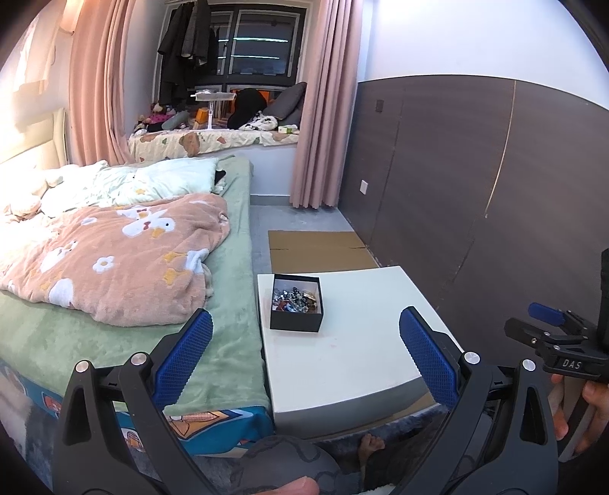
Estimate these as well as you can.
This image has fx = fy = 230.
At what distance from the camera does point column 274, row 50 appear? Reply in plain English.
The depth is 209cm.

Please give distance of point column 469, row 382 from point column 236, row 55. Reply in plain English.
~313cm

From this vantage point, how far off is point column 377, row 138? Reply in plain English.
Around 146cm.

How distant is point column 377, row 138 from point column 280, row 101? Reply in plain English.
roughly 109cm

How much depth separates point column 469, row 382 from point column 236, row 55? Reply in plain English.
Just about 196cm.

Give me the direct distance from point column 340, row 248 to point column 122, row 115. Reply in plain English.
Somewhere around 215cm.

